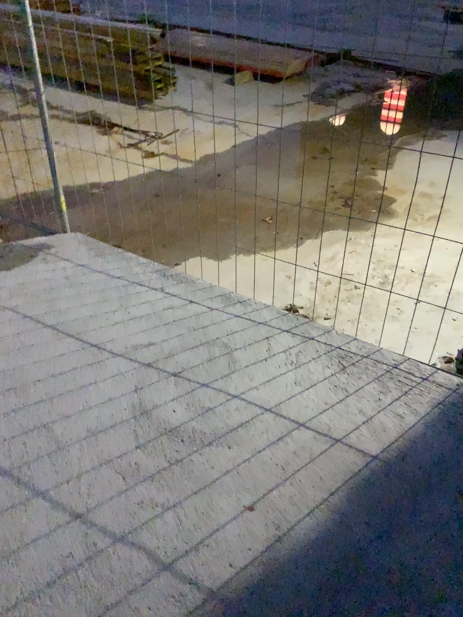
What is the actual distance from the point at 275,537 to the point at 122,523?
0.45 metres

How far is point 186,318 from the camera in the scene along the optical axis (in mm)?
2330

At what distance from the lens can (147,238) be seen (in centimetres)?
348

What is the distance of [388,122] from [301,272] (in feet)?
4.53

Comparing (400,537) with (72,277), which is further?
(72,277)

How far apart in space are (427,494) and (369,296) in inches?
54.9

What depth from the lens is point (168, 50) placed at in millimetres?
2064

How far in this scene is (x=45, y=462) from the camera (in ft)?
5.56

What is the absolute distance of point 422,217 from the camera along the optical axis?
3615 mm

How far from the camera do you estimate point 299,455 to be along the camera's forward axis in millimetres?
1671

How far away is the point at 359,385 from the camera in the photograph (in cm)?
192

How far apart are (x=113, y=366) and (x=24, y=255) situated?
1.25m

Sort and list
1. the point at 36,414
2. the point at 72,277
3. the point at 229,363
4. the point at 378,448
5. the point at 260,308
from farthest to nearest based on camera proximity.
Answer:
the point at 72,277, the point at 260,308, the point at 229,363, the point at 36,414, the point at 378,448

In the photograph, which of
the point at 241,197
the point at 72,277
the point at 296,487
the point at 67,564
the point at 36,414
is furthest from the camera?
the point at 241,197

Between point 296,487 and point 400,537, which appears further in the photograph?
point 296,487

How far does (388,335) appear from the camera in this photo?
2588 millimetres

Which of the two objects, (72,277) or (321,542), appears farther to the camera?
(72,277)

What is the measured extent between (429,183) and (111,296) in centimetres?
287

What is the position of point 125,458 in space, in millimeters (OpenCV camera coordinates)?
(-348, 517, 1696)

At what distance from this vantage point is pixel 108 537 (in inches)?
57.9

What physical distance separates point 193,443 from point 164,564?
16.3 inches

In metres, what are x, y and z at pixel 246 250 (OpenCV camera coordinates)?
(0.10, -0.33, 3.31)

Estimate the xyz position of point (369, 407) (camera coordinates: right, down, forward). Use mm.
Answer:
(495, 378, 1831)
